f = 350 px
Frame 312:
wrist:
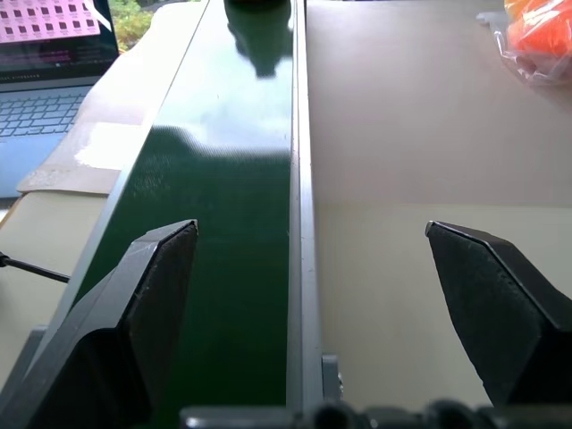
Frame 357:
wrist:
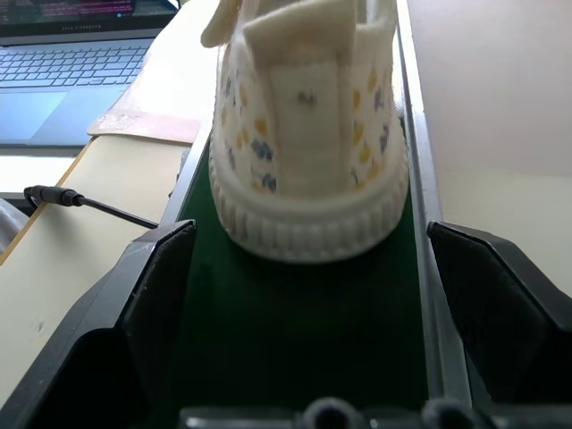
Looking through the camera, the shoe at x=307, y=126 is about 8 cm away.
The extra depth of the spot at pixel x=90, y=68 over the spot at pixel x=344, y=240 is 36 cm.
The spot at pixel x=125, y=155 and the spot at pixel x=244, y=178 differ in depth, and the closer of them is the spot at pixel x=244, y=178.
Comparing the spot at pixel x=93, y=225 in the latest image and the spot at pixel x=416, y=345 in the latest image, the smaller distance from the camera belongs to the spot at pixel x=416, y=345 in the latest image.
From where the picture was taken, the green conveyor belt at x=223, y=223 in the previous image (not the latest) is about 15 cm away.
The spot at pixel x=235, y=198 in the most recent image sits 11 cm from the camera.
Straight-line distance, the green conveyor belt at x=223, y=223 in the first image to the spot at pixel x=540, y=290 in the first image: 11 cm.
